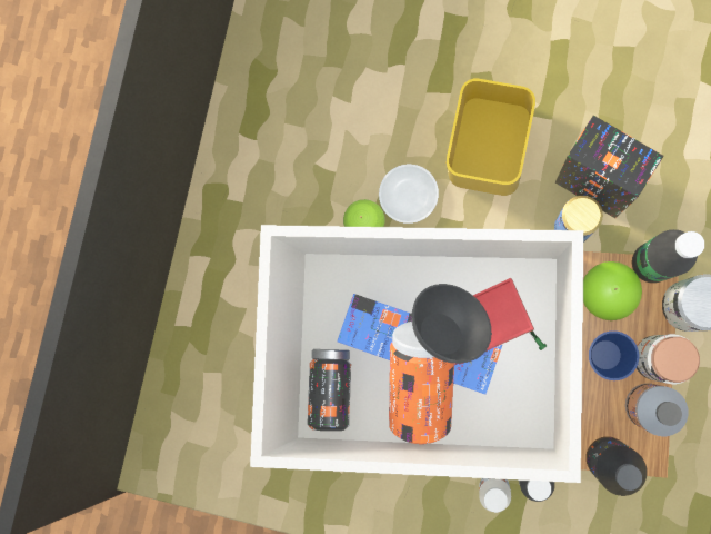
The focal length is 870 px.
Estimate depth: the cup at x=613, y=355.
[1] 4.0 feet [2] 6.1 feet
1
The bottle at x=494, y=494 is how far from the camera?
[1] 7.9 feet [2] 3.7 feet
2
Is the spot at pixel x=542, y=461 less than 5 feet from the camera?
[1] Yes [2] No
1
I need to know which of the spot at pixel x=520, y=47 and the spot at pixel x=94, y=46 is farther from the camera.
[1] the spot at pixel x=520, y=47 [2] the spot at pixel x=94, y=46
2
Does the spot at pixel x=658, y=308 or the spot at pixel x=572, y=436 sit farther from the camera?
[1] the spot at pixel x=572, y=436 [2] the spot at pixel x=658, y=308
2
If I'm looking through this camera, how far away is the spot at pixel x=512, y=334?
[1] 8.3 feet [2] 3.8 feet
2
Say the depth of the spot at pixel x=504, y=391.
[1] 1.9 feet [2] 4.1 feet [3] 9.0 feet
2
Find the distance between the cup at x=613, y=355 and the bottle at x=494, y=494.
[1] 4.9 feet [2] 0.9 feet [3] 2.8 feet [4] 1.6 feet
2
